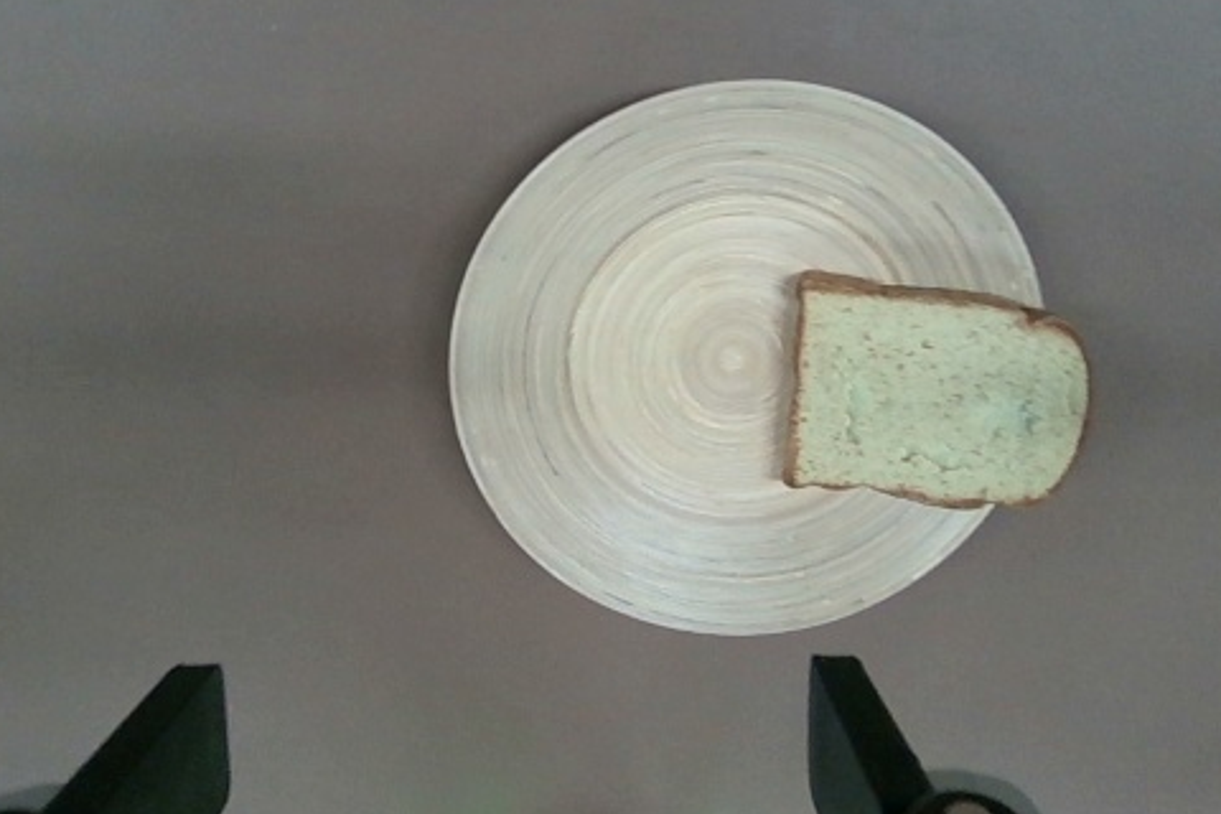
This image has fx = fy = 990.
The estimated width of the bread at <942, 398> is 139 mm.
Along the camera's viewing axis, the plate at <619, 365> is 533 mm out.
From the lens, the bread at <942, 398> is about 492 mm away.
